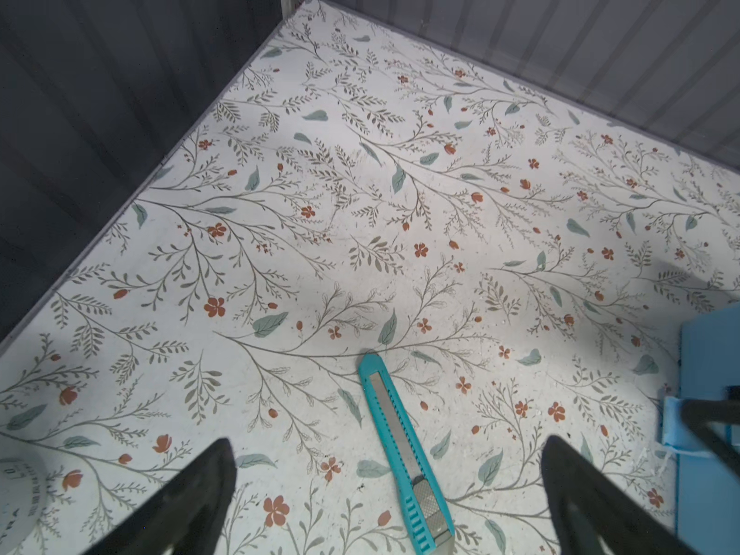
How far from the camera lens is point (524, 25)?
17.82 inches

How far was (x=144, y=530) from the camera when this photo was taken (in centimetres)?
6.5

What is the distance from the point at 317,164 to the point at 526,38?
38.5cm

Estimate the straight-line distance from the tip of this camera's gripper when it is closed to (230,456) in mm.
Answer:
46

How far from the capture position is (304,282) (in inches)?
12.24

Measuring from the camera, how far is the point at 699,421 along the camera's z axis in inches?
6.82

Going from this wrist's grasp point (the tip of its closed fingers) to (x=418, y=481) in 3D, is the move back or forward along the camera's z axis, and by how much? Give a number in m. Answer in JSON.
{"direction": "forward", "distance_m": 0.151}

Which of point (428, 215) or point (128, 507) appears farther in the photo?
point (428, 215)

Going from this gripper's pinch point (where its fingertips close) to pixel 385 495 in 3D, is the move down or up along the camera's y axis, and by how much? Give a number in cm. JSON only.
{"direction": "down", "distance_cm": 11.2}

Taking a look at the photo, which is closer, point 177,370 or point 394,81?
point 177,370

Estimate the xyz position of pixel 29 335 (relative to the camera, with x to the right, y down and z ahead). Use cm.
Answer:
(-27.5, 4.3, 26.9)

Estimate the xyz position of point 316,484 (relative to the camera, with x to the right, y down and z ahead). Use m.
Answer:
(-0.041, 0.152, 0.248)

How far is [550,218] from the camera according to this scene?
0.376 meters

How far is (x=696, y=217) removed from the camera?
0.406 metres

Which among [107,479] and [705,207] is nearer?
[107,479]

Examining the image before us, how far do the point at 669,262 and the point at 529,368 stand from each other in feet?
0.823

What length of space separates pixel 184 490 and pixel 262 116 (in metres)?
0.395

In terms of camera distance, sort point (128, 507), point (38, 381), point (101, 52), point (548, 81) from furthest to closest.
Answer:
1. point (548, 81)
2. point (101, 52)
3. point (38, 381)
4. point (128, 507)

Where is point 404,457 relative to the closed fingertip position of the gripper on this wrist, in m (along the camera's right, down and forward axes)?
(0.025, 0.089, 0.164)

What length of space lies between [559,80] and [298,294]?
52.6cm

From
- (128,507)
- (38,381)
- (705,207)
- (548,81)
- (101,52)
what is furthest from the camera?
(548,81)

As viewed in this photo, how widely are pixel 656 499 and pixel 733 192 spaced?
451 millimetres

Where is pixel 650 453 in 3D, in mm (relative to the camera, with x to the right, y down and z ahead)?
(267, 156, 280)

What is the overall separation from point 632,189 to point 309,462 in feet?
1.673

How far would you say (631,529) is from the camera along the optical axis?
0.059m

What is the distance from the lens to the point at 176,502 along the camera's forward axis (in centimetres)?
7.3

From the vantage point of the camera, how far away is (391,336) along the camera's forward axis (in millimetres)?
299
